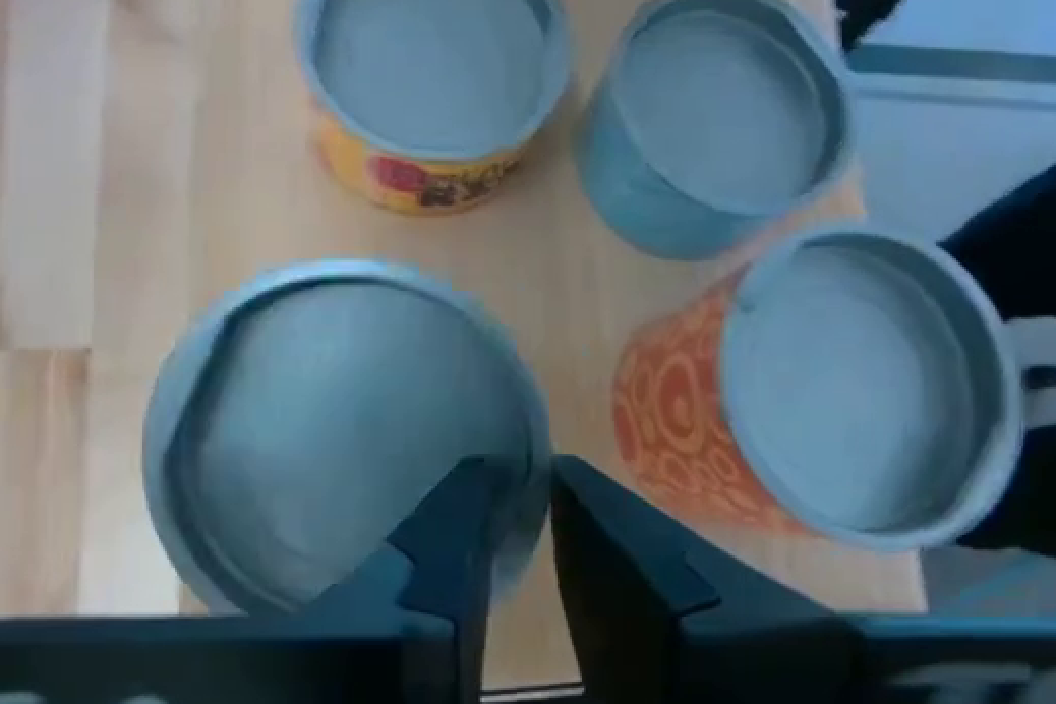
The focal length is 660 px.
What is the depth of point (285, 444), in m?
0.112
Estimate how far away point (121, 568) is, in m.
0.284
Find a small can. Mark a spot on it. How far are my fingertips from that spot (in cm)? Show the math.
Where the fingertips would meet: at (519, 486), depth ~ 11.0 cm
Small can: at (717, 131), depth ~ 16.0 cm
Ahead = object depth - fingertip depth = 16.0 - 11.0 = 5.0 cm
Right of the fingertips ~ 5.3 cm
Down from the fingertips ~ -7.8 cm
Total distance = sqrt(ahead**2 + right**2 + down**2) = sqrt(5.0**2 + 5.3**2 + (-7.8)**2) = 10.7 cm
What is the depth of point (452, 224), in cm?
17.1
